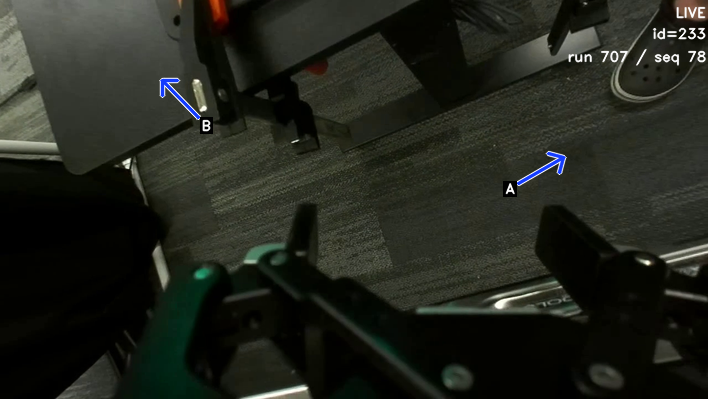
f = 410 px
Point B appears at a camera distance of 295 millimeters.
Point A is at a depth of 950 millimeters.
